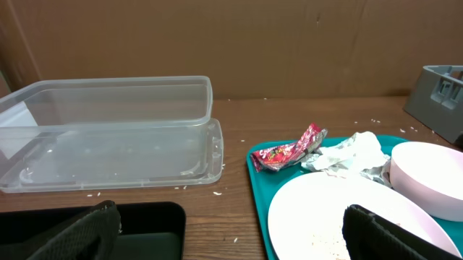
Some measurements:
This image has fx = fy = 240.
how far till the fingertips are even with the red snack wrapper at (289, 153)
24.2 centimetres
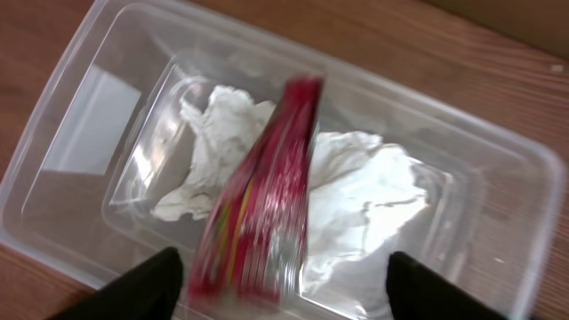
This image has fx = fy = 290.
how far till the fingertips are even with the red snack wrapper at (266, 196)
6.9 centimetres
